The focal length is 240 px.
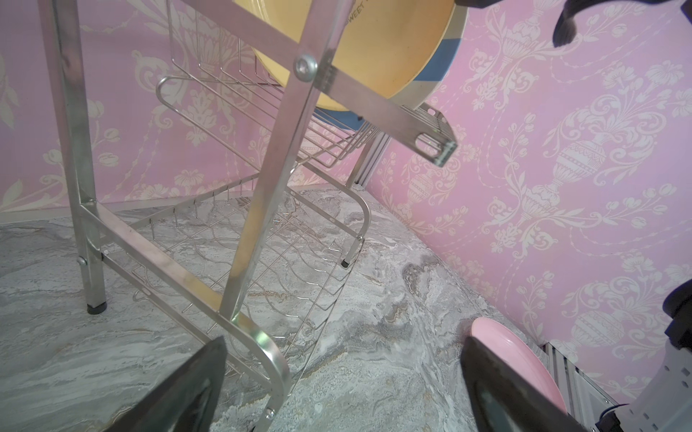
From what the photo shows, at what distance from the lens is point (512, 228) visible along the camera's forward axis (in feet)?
2.248

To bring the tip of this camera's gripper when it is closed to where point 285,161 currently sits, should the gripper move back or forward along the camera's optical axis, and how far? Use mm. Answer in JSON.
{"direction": "forward", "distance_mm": 30}

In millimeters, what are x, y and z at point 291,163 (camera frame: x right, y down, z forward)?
(-27, -24, 128)

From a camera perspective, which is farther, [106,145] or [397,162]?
[397,162]

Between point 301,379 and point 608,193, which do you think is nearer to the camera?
point 301,379

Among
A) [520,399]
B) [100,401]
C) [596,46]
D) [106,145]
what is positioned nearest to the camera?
[520,399]

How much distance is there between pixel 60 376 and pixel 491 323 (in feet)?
2.321

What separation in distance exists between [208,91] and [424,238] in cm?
72.5

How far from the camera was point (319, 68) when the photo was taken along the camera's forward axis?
104 mm

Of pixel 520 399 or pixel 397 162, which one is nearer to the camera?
pixel 520 399

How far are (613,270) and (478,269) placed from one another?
28.7cm

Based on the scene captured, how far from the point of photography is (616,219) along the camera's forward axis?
22.03 inches

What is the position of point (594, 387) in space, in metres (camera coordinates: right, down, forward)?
(0.622, 0.408, 0.598)

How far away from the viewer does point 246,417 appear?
267 mm

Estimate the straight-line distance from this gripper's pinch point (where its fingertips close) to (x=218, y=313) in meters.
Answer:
0.132

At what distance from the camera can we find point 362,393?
1.128ft

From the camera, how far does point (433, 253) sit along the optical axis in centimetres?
76.2

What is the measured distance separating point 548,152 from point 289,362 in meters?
0.741

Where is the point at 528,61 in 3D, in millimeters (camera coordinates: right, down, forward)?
(473, -358, 616)

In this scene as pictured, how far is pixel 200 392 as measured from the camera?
7.7 cm

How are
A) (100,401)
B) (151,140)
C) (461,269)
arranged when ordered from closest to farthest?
1. (100,401)
2. (151,140)
3. (461,269)

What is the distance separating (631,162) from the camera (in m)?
0.535

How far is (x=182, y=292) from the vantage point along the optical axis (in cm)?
19.4

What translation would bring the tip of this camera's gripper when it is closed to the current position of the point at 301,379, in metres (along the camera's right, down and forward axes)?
(-0.054, 0.157, 0.227)

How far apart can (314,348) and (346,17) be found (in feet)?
1.232

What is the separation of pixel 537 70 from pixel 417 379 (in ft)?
2.385

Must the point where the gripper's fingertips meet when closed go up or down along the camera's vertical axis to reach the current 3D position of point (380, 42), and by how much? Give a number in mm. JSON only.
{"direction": "up", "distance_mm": 203}
